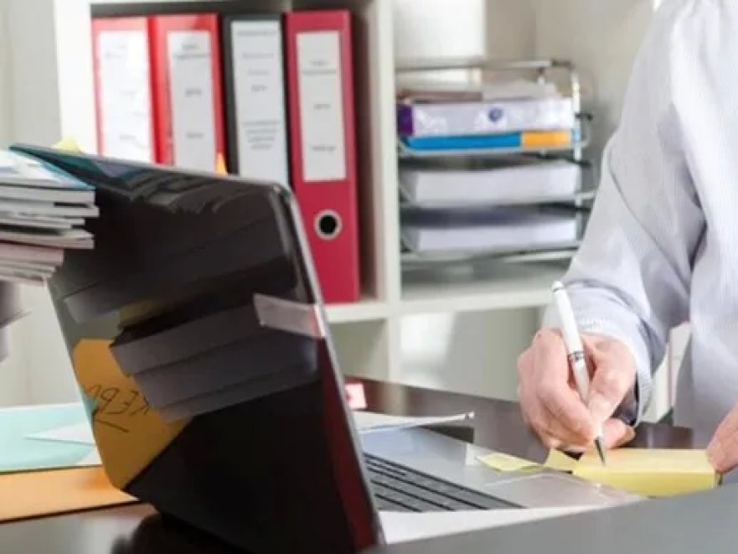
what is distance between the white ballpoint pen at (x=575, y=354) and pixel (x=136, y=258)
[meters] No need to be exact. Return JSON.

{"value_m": 0.5}

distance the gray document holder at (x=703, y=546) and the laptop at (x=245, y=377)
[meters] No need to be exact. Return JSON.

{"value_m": 0.3}

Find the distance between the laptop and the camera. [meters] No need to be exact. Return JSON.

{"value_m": 1.4}

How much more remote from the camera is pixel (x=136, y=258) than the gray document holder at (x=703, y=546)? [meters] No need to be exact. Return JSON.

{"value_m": 0.3}

